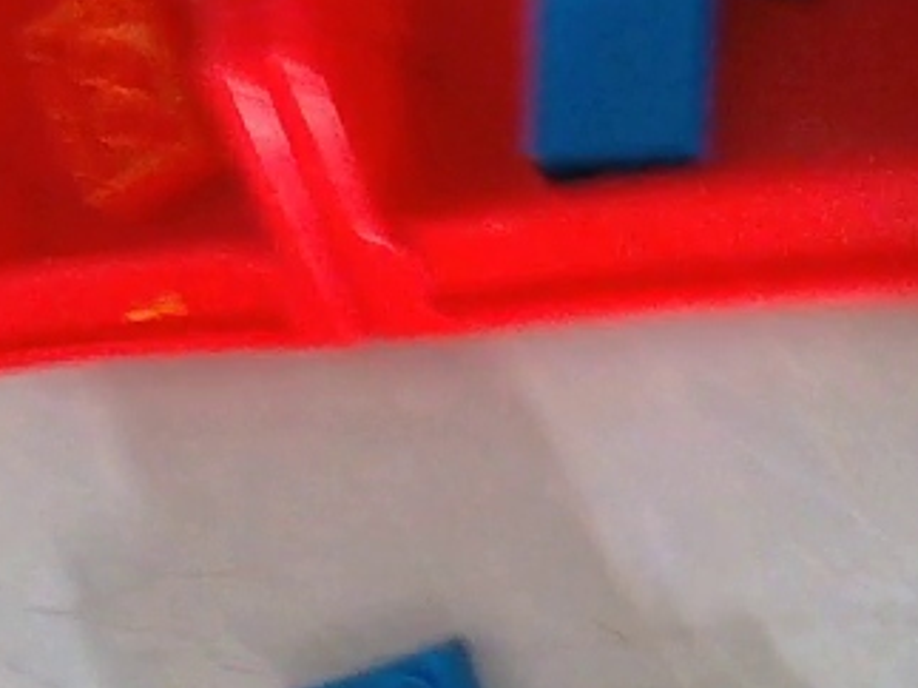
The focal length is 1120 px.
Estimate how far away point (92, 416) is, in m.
0.287
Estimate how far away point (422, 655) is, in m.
0.233
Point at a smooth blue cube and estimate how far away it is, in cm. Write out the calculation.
Pixel: (626, 15)
Endpoints: (535, 51), (714, 57)
Apparent size = sqrt((714 - 535)^2 + (57 - 51)^2) = 179 px
Real size: about 3.2 cm
Distance = focal length * real size / apparent size = 1120 * 3.2 / 179 = 20.0 cm
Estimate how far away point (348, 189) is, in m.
0.195
